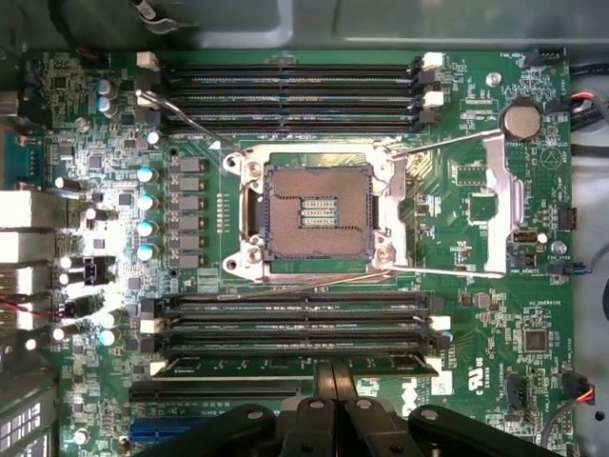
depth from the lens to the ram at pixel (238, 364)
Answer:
19.7cm
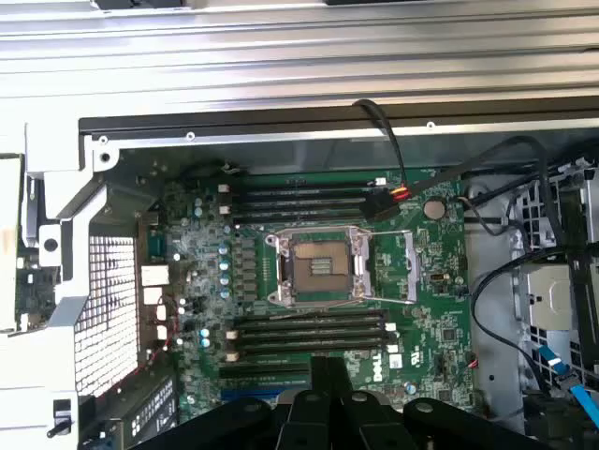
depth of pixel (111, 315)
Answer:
27.0cm
